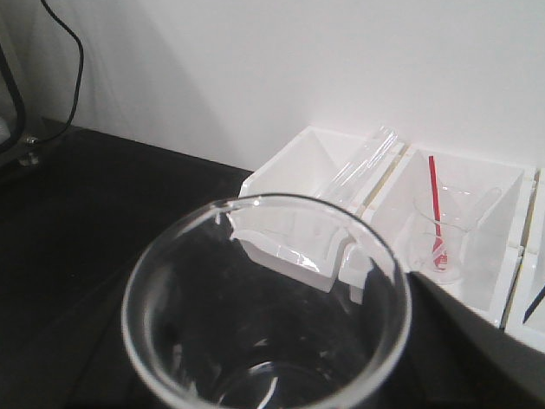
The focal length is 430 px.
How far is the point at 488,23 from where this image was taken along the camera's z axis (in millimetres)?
493

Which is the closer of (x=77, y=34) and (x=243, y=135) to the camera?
(x=243, y=135)

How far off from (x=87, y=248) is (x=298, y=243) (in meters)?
0.602

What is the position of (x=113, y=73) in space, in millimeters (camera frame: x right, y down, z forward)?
(-321, -266, 868)

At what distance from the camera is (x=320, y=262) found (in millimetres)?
125

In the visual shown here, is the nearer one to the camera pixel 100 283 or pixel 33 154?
pixel 100 283

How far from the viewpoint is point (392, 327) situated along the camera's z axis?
0.094 metres

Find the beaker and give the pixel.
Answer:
(257,340)

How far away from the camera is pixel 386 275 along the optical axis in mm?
106

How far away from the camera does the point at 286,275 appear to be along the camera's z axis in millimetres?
133

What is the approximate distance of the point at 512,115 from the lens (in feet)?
1.749

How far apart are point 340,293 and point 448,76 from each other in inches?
19.99

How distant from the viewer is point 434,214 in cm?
57.6

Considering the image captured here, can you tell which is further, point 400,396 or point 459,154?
point 459,154

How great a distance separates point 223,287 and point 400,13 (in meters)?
0.519

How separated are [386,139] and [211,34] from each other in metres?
0.330

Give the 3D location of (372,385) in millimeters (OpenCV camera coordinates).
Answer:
(18, 33, 81)

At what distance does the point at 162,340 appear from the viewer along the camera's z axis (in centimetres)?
10.0
